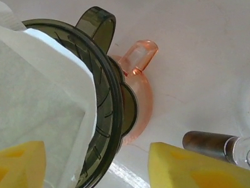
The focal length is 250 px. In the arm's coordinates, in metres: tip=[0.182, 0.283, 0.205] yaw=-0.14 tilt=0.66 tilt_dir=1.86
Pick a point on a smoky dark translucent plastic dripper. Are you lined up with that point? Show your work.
Smoky dark translucent plastic dripper: at (106, 79)
Where the gripper would land, going straight down: (121, 136)
Gap right in the picture ~ -0.006 m
Gap up in the picture ~ 0.030 m
Picture right, in the arm's axes = (cos(yaw), sin(yaw)) = (cos(-0.14), sin(-0.14)) = (0.990, -0.140)
Picture up, in the arm's axes = (-sin(yaw), cos(yaw)) = (0.140, 0.990)
Move = gap right * picture right + gap up * picture up = -0.006 * (0.990, -0.140) + 0.030 * (0.140, 0.990) = (-0.002, 0.031) m
Target = tip + move = (0.182, 0.283) + (-0.002, 0.031) = (0.180, 0.314) m
Length of the move = sqrt((-0.002)**2 + 0.031**2) = 0.031 m
Lined up (within 0.02 m)? 0.031 >= 0.02, so no
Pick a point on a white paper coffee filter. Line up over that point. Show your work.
White paper coffee filter: at (20, 97)
Where the gripper would land, going straight down: (121, 136)
Gap right in the picture ~ -0.051 m
Gap up in the picture ~ 0.021 m
Picture right, in the arm's axes = (cos(yaw), sin(yaw)) = (cos(-0.14), sin(-0.14)) = (0.990, -0.140)
Picture up, in the arm's axes = (-sin(yaw), cos(yaw)) = (0.140, 0.990)
Move = gap right * picture right + gap up * picture up = -0.051 * (0.990, -0.140) + 0.021 * (0.140, 0.990) = (-0.048, 0.028) m
Target = tip + move = (0.182, 0.283) + (-0.048, 0.028) = (0.134, 0.311) m
Length of the move = sqrt((-0.048)**2 + 0.028**2) = 0.056 m
Lined up already (within 0.02 m)? 0.056 >= 0.02, so no
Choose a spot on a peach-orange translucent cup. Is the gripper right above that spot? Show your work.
Peach-orange translucent cup: at (144, 83)
Where the gripper would land, going straight down: (121, 136)
Gap right in the picture ~ -0.003 m
Gap up in the picture ~ 0.036 m
Picture right, in the arm's axes = (cos(yaw), sin(yaw)) = (cos(-0.14), sin(-0.14)) = (0.990, -0.140)
Picture up, in the arm's axes = (-sin(yaw), cos(yaw)) = (0.140, 0.990)
Move = gap right * picture right + gap up * picture up = -0.003 * (0.990, -0.140) + 0.036 * (0.140, 0.990) = (0.002, 0.036) m
Target = tip + move = (0.182, 0.283) + (0.002, 0.036) = (0.184, 0.319) m
Length of the move = sqrt(0.002**2 + 0.036**2) = 0.036 m
Lined up (within 0.02 m)? 0.036 >= 0.02, so no
